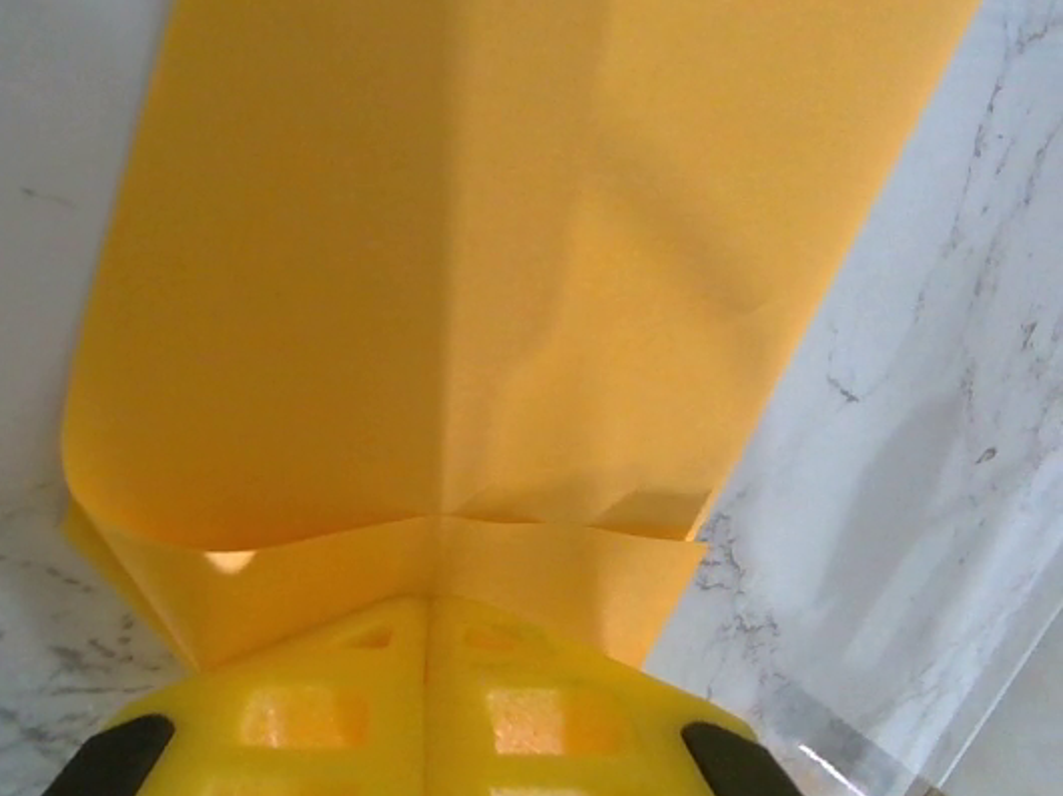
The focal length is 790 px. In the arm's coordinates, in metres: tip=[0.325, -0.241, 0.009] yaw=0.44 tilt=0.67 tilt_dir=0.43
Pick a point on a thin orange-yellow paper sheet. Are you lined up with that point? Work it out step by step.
Thin orange-yellow paper sheet: pixel (494, 197)
Going straight down, the gripper lands at: (426, 638)
Offset right in the picture ≈ 0.007 m
Offset up in the picture ≈ 0.053 m
Picture right, in the arm's axes = (cos(yaw), sin(yaw)) = (cos(0.44), sin(0.44)) = (0.905, 0.426)
Picture up, in the arm's axes = (-sin(yaw), cos(yaw)) = (-0.426, 0.905)
Move = offset right × picture right + offset up × picture up = 0.007 × (0.905, 0.426) + 0.053 × (-0.426, 0.905) = (-0.016, 0.051) m
Target = tip + move = (0.325, -0.241) + (-0.016, 0.051) = (0.309, -0.190) m
Length of the move = √((-0.016)² + 0.051²) = 0.053 m
Lined up (within 0.02 m)? 0.053 ≥ 0.02, so no
